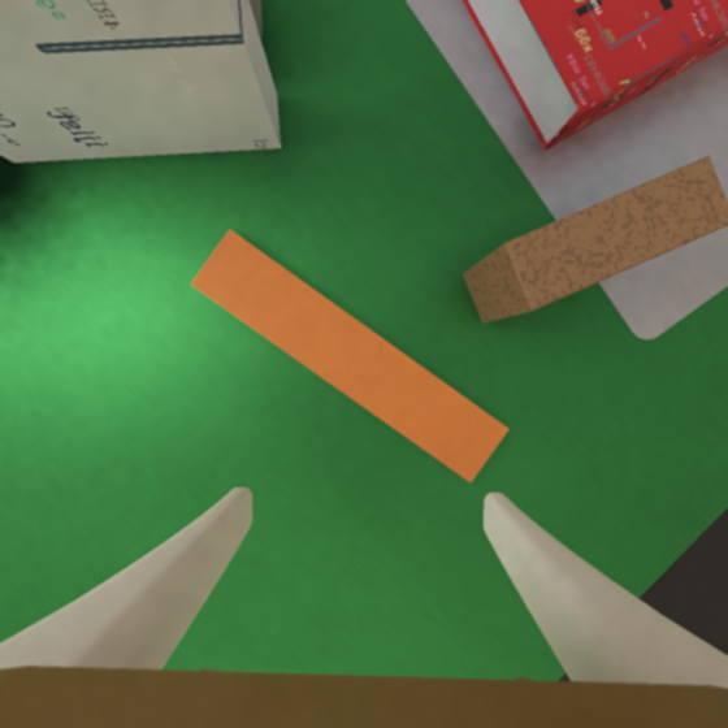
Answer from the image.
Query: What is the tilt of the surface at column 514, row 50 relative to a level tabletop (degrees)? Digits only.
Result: 90
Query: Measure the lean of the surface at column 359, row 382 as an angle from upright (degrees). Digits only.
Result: 90
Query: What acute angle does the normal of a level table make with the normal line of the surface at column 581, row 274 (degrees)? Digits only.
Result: 0
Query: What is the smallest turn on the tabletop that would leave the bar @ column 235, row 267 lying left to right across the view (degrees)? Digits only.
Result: 35
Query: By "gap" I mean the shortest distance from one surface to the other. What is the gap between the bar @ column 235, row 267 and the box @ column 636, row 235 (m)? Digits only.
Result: 0.03
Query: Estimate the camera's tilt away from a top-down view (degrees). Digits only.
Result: 2
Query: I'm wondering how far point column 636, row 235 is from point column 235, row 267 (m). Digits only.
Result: 0.16
